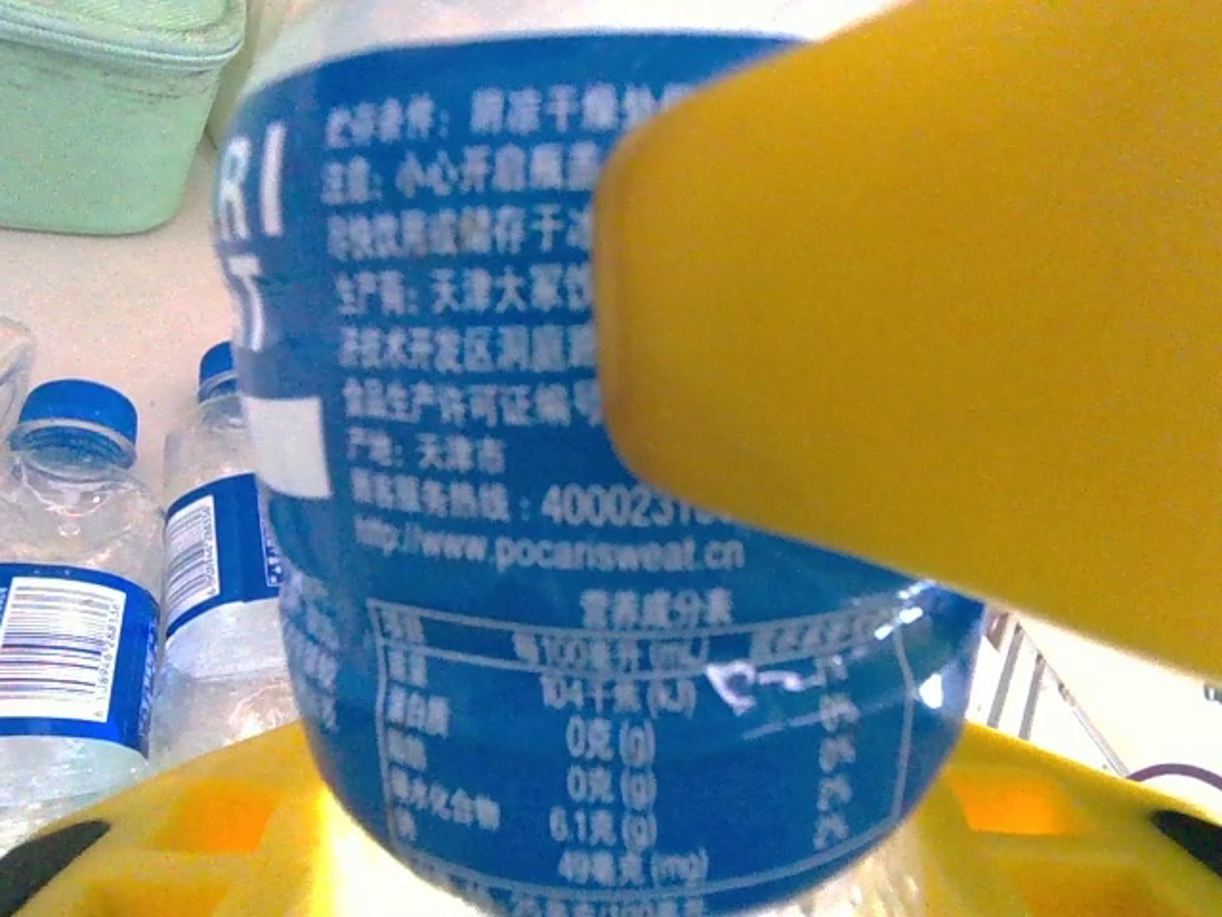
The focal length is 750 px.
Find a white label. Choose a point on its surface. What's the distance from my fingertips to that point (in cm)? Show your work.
Where the fingertips would meet: at (624, 736), depth ≈ 9.4 cm
White label: at (62, 625), depth ≈ 17.4 cm
Forward = object depth - fingertip depth = 17.4 - 9.4 = 8.0 cm
Right of the fingertips ≈ -13.1 cm
Down from the fingertips ≈ 0.5 cm
Distance = √(forward² + right² + down²) = √(8.0² + (-13.1)² + 0.5²) = 15.4 cm
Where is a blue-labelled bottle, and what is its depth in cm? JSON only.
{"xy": [596, 698], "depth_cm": 5.3}
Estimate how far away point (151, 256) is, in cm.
30.1
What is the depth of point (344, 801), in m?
0.06
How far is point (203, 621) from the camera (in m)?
0.20
